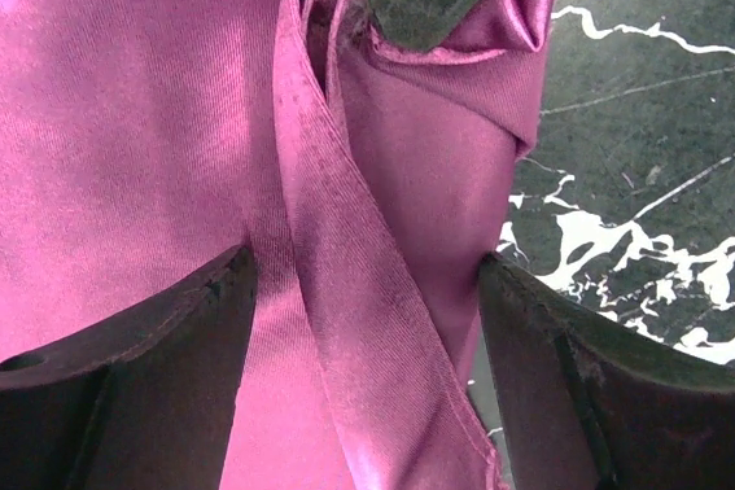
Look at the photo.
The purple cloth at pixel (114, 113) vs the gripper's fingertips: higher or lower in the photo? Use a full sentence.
The purple cloth at pixel (114, 113) is higher in the photo.
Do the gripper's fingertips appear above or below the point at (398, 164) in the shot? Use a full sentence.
The gripper's fingertips appear below the point at (398, 164) in the shot.
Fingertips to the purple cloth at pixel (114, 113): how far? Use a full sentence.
The distance from the fingertips to the purple cloth at pixel (114, 113) is 71 millimeters.
